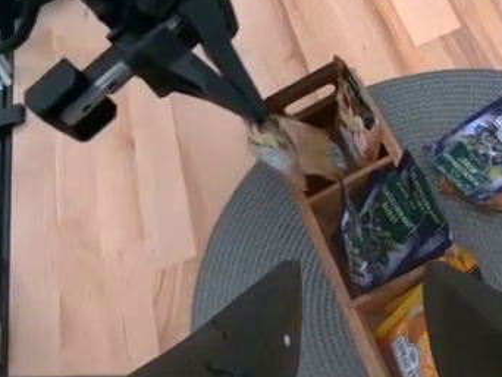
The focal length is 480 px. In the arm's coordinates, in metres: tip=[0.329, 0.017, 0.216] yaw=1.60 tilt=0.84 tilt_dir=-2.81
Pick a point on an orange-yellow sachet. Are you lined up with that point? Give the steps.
Orange-yellow sachet: pixel (414, 351)
Where the gripper would land if it went straight down: (449, 367)
Gap right in the picture ≈ -0.016 m
Gap up in the picture ≈ 0.006 m
Picture right, in the arm's axes = (cos(yaw), sin(yaw)) = (cos(1.60), sin(1.60)) = (-0.029, 1.000)
Picture up, in the arm's axes = (-sin(yaw), cos(yaw)) = (-1.000, -0.029)
Move = gap right * picture right + gap up * picture up = -0.016 * (-0.029, 1.000) + 0.006 * (-1.000, -0.029) = (-0.006, -0.016) m
Goal = tip + move = (0.329, 0.017) + (-0.006, -0.016) = (0.323, 0.001) m
Length of the move = sqrt((-0.006)^2 + (-0.016)^2) = 0.017 m
Lined up (within 0.02 m)? 0.017 < 0.02, so yes
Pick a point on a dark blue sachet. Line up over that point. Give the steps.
Dark blue sachet: pixel (488, 147)
Where the gripper would land if it went straight down: (449, 367)
Gap right in the picture ≈ 0.043 m
Gap up in the picture ≈ 0.145 m
Picture right, in the arm's axes = (cos(yaw), sin(yaw)) = (cos(1.60), sin(1.60)) = (-0.029, 1.000)
Picture up, in the arm's axes = (-sin(yaw), cos(yaw)) = (-1.000, -0.029)
Move = gap right * picture right + gap up * picture up = 0.043 * (-0.029, 1.000) + 0.145 * (-1.000, -0.029) = (-0.146, 0.039) m
Goal = tip + move = (0.329, 0.017) + (-0.146, 0.039) = (0.183, 0.056) m
Length of the move = sqrt((-0.146)^2 + 0.039^2) = 0.151 m
Lined up before the move (within 0.02 m)? 0.151 >= 0.02, so no
